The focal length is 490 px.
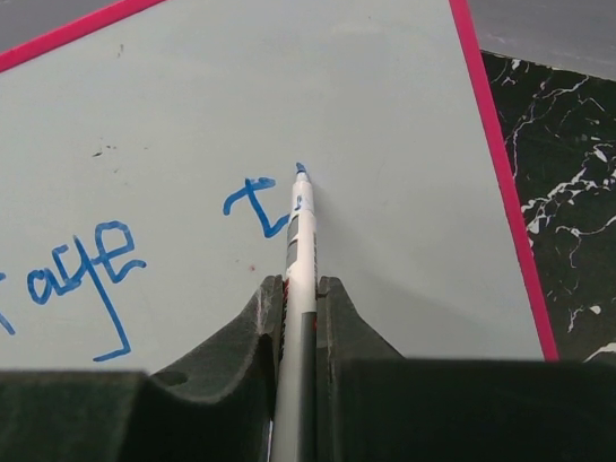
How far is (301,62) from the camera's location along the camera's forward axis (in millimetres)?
179

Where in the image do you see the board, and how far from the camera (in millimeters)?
(188, 101), 187 millimeters

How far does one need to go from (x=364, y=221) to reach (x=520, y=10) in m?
0.33

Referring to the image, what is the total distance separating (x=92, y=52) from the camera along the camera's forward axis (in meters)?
0.18

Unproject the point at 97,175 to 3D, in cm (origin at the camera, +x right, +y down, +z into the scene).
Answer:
(-8.5, -2.2, 20.1)

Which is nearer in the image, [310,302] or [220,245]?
[310,302]

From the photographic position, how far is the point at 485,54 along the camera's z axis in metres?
0.45

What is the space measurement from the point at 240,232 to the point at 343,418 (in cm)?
17.3

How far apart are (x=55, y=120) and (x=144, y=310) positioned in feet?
0.28

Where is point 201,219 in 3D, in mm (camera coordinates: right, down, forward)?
(-43, -5, 203)

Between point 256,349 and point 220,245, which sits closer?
point 256,349

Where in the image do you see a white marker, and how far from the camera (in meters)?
(301,242), 0.156 meters

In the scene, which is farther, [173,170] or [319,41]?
[173,170]

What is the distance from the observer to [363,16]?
17.1 centimetres

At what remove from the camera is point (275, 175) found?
19.4cm

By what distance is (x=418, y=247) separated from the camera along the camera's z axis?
198mm

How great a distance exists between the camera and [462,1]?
0.17 metres

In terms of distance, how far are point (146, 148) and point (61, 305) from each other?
8.5 cm

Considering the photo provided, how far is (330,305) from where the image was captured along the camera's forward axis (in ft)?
0.37
